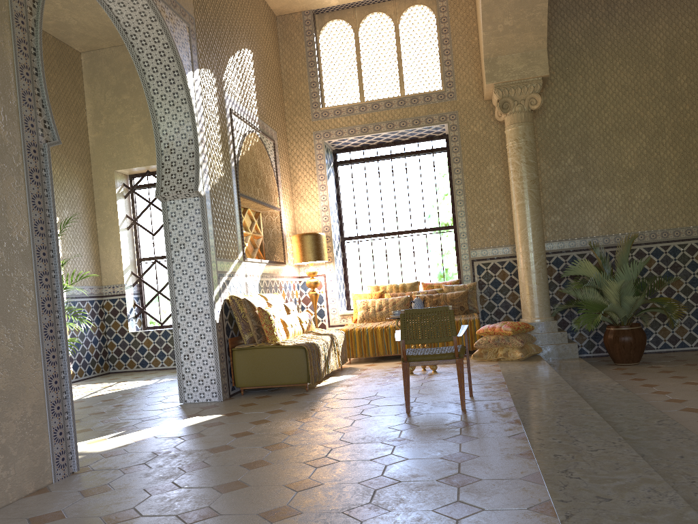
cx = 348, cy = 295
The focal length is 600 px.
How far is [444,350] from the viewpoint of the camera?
7.42 m

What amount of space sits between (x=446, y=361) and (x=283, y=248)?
6.51 meters

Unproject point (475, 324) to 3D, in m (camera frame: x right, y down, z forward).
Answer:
(2.50, 0.57, 11.95)

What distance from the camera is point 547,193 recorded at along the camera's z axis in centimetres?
1291

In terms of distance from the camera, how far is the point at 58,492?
201 inches

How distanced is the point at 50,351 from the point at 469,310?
891 cm

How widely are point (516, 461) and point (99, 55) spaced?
14.4 m

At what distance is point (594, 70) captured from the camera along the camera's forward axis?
12.7 m

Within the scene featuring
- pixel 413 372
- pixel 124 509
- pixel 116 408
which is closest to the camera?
pixel 124 509

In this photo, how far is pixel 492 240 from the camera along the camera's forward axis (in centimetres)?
1314

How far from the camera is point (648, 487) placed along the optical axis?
400cm

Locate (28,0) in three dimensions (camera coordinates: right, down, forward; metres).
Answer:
(-3.00, -2.77, 5.66)

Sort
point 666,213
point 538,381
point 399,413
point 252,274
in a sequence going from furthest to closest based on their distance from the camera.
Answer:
point 666,213 > point 252,274 > point 538,381 > point 399,413

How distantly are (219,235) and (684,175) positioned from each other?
373 inches

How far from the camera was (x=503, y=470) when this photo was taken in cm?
462

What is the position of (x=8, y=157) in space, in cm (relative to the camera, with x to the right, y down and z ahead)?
(-294, -119, 522)

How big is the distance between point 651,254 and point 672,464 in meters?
8.70

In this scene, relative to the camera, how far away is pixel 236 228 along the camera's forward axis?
1031 centimetres

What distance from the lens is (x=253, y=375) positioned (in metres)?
9.37

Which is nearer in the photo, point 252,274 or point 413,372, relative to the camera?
point 413,372

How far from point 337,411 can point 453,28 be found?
9.53 metres

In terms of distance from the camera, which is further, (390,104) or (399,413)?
(390,104)

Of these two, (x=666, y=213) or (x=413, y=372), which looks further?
(x=666, y=213)
